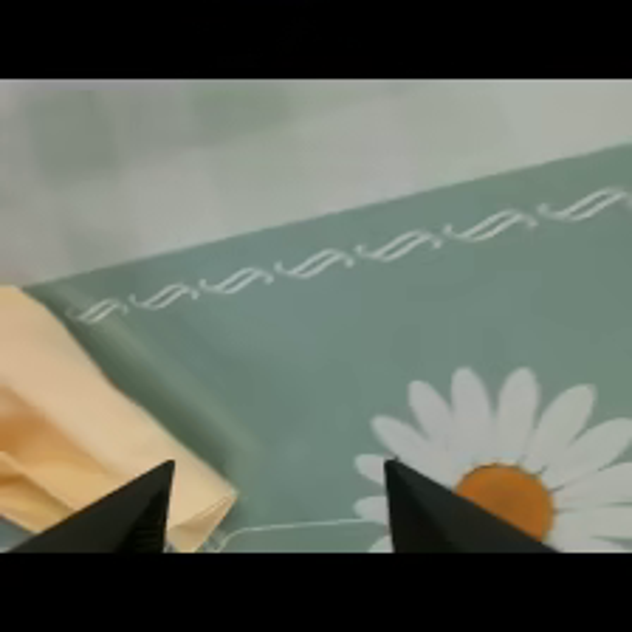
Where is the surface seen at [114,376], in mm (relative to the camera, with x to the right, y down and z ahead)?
(-78, 13, 316)

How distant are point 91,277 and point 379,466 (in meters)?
0.16

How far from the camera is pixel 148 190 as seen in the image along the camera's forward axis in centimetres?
29.3

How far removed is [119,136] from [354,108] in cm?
10.6

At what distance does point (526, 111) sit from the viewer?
250mm

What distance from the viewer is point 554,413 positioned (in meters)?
0.26

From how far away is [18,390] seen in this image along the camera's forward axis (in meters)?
0.32

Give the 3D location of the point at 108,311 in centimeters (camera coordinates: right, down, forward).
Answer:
(-7.9, -1.9, 30.9)

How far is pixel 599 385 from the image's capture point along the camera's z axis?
25.7 centimetres

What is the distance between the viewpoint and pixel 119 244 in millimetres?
301

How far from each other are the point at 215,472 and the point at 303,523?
0.05 metres

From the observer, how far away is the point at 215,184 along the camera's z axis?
0.28 meters

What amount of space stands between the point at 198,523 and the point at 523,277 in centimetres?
18.4

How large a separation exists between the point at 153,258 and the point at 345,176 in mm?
95

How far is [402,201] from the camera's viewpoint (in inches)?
10.48

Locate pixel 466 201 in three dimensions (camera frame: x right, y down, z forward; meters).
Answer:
(0.077, -0.060, 0.259)

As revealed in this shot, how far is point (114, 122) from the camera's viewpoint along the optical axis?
29.2cm

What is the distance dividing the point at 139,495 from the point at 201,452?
149mm
